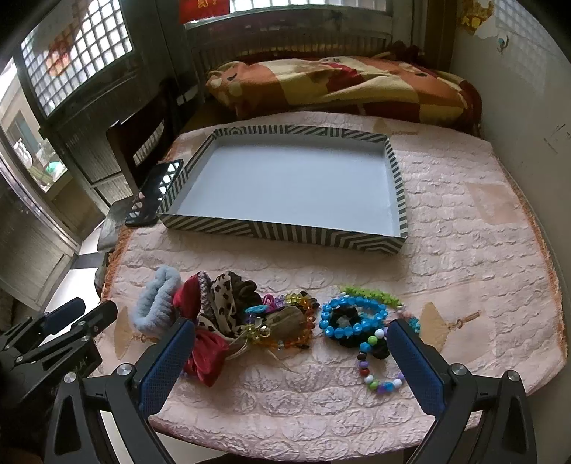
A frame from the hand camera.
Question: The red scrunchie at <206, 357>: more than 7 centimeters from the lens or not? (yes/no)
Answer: Yes

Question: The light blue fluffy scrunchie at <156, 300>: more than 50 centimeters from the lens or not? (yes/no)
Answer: No

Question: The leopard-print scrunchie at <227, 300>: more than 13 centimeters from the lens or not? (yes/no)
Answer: Yes

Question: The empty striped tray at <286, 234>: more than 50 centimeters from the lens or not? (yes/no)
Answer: No

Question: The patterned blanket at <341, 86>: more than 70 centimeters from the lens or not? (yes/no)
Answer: No

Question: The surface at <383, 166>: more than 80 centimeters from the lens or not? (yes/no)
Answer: No

